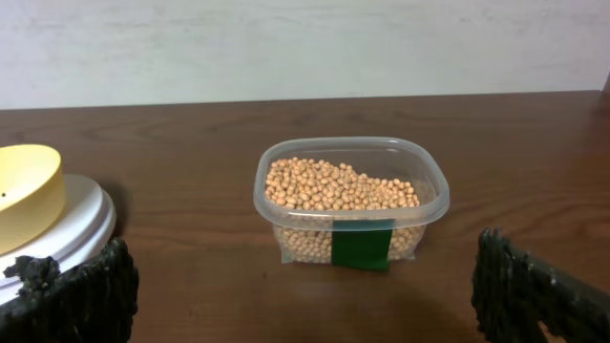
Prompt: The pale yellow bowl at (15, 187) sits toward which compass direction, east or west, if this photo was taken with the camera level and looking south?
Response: east

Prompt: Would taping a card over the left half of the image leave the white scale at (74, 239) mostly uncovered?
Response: no

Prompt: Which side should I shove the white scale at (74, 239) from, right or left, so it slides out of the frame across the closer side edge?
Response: right

